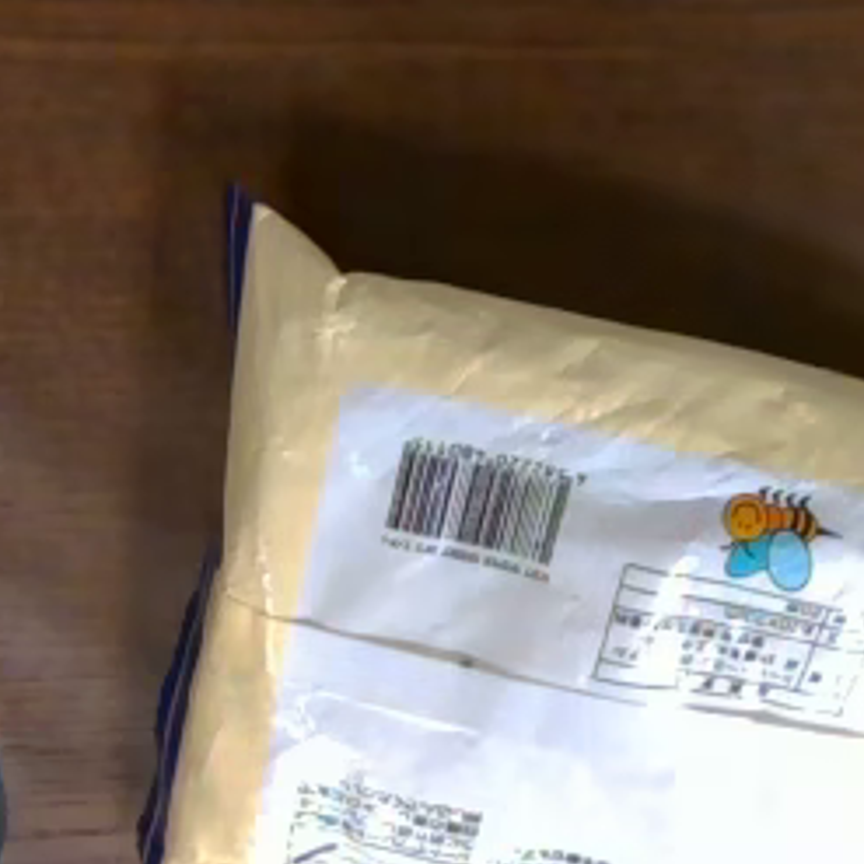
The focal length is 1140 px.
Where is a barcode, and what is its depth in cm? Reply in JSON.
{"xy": [480, 498], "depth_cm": 16.5}
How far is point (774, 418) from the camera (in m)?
0.17
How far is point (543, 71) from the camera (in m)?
0.18
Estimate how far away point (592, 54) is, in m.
0.18
